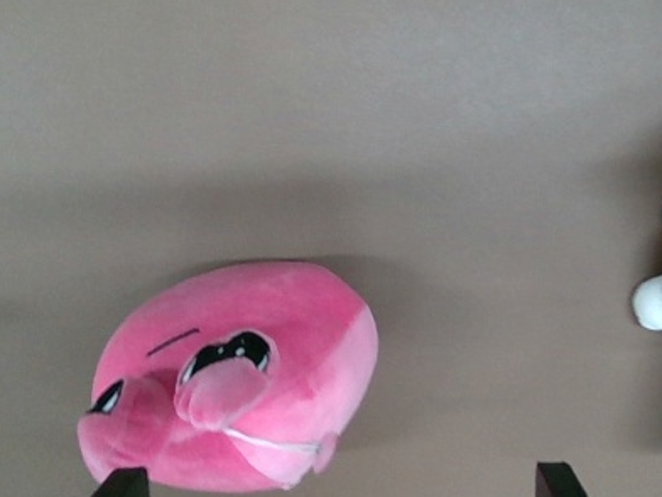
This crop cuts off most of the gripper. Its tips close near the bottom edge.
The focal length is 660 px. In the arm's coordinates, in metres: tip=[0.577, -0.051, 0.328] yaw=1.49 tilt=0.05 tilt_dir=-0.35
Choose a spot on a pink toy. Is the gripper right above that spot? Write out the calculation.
Pink toy: at (232, 382)
Where the gripper would land: (374, 245)
Error right in the image ≈ -0.065 m
Error up in the image ≈ -0.033 m
Image right, in the arm's axes = (cos(yaw), sin(yaw)) = (cos(1.49), sin(1.49)) = (0.081, 0.997)
Image up, in the arm's axes = (-sin(yaw), cos(yaw)) = (-0.997, 0.081)
Move = error right × image right + error up × image up = -0.065 × (0.081, 0.997) + (-0.033) × (-0.997, 0.081) = (0.028, -0.067) m
Goal = tip + move = (0.577, -0.051) + (0.028, -0.067) = (0.605, -0.118) m
Distance to move = √(0.028² + (-0.067)²) = 0.073 m
Lined up (within 0.02 m)? 0.073 ≥ 0.02, so no
